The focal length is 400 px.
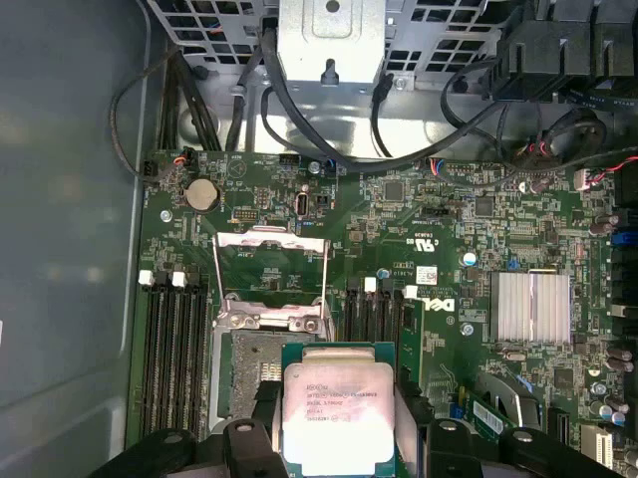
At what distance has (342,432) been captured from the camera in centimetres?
14.8

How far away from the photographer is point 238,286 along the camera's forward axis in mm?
251

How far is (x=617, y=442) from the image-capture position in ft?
0.784

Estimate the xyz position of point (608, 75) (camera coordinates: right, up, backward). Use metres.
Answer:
(0.136, 0.079, -0.182)

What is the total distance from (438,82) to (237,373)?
0.237 meters

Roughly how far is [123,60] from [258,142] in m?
0.093

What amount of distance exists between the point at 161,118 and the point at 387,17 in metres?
0.161

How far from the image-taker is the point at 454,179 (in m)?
0.254

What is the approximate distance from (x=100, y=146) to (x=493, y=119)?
23.7 centimetres

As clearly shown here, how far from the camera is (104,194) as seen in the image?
21.6 centimetres

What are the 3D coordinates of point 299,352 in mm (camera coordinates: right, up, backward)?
(-7, -43, -157)

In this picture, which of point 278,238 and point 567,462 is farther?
point 278,238

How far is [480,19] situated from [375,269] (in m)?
0.151

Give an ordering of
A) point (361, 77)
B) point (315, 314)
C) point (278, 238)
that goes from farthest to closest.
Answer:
1. point (315, 314)
2. point (278, 238)
3. point (361, 77)

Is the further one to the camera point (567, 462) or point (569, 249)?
point (569, 249)

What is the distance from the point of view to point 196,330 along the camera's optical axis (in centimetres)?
24.8

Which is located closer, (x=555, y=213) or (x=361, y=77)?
(x=361, y=77)

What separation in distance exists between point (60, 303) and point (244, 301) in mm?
100

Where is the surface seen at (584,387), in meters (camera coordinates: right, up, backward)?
(0.167, -0.090, -0.243)

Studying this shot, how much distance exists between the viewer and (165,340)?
24.8cm

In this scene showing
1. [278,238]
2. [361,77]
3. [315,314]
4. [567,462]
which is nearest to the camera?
[567,462]

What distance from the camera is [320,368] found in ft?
0.501

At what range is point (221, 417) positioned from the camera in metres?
0.243
